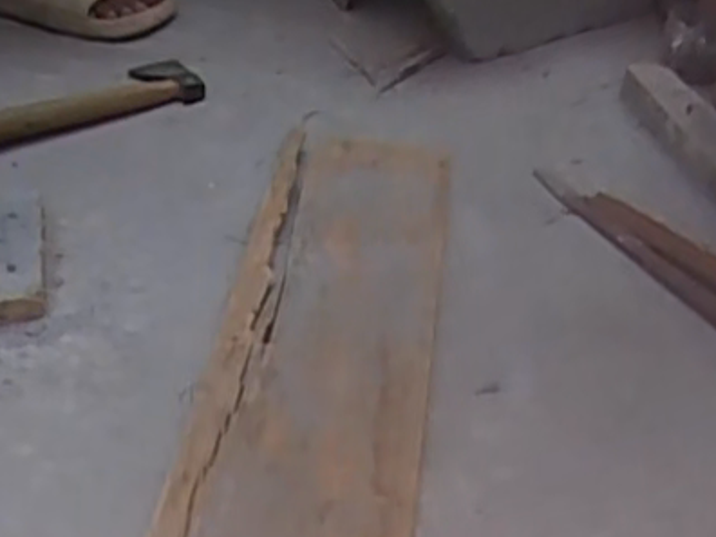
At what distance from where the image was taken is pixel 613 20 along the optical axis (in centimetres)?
122.3

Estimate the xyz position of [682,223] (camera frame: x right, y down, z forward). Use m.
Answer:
(0.303, -0.042, 0.954)

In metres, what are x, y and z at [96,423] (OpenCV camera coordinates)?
(-0.196, 0.116, 0.764)

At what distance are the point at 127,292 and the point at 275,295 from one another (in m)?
0.142

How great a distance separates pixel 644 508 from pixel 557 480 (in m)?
0.064

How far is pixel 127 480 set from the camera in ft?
2.377

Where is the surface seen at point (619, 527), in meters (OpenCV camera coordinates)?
(0.184, 0.182, 0.719)

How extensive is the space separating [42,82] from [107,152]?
0.190 metres

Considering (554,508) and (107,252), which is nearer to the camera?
(554,508)

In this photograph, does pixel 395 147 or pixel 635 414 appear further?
pixel 395 147

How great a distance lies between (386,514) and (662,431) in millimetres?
239

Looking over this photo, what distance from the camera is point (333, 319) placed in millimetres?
830

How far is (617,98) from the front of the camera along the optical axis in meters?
1.095

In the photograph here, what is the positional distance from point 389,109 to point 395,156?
0.097 metres

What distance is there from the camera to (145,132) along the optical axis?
106.9cm

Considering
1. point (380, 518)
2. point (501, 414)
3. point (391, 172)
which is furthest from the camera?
point (391, 172)

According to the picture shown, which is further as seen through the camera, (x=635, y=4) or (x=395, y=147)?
(x=635, y=4)

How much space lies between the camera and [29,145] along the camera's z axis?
1.030 meters

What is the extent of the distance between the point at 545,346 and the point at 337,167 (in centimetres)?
27.8

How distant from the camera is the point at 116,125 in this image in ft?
3.531

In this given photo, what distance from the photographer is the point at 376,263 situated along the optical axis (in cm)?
88.9

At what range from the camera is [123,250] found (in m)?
0.916

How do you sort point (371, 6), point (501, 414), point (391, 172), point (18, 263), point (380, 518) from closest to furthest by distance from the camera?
1. point (380, 518)
2. point (501, 414)
3. point (18, 263)
4. point (391, 172)
5. point (371, 6)
